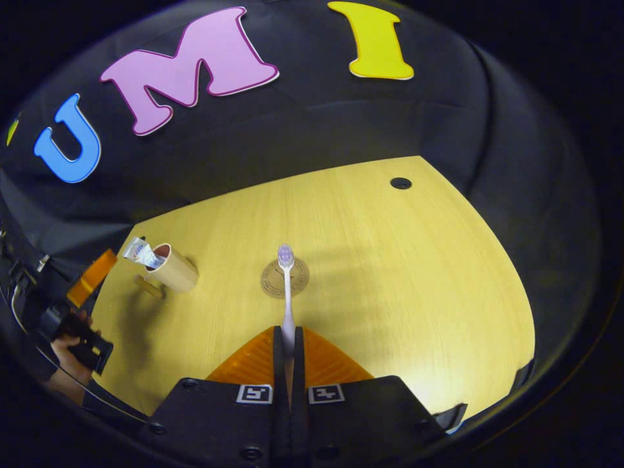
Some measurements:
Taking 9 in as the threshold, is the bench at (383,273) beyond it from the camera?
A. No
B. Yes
B

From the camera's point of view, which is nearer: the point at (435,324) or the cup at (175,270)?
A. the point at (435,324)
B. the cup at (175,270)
A

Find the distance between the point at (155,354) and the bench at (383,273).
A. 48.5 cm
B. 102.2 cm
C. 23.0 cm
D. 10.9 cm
A

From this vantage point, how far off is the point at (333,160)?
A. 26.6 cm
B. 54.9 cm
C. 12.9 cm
B

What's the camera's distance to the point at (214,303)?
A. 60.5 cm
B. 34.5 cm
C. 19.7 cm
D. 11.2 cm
B

